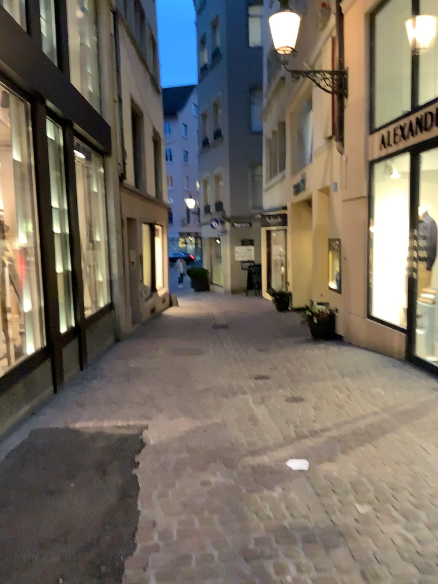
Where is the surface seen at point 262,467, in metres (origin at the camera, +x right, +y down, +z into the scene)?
(0.28, 1.17, 3.12)

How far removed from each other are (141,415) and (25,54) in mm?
3233

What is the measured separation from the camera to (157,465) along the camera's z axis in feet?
10.5

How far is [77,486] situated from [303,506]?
1341 mm

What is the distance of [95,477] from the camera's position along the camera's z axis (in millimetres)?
3043

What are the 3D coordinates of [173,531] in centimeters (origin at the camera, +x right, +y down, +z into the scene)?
(-22, 122, 241)

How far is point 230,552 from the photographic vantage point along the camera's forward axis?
2.25 meters

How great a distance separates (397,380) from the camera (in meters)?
4.95

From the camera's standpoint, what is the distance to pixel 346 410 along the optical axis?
4.21 metres

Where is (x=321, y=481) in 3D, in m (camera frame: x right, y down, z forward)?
(0.62, 1.18, 2.93)

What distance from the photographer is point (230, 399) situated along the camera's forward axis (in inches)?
187

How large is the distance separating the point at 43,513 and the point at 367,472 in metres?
1.92

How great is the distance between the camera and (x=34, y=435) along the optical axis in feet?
12.4

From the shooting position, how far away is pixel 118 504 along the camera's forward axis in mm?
2699

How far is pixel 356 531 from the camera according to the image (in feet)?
7.86
